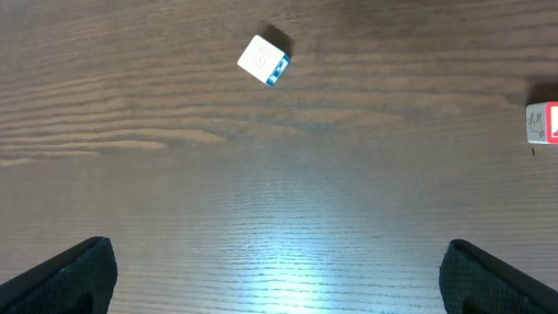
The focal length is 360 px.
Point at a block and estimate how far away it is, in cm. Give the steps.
Pixel: (263, 60)
Endpoints: (245, 48), (282, 73)
Size in the image = sqrt((282 - 245)**2 + (73 - 48)**2) = 45 px
Real size ~ 3.7 cm
Depth = focal length * real size / size in the image = 360 * 3.7 / 45 = 29.6 cm
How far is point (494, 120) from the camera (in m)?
0.288
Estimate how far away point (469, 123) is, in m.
0.292
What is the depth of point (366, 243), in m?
0.309
